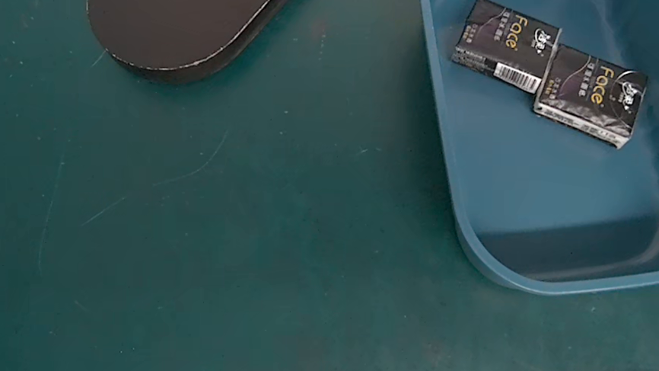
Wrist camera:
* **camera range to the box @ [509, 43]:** 35 cm
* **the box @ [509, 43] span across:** 6 cm
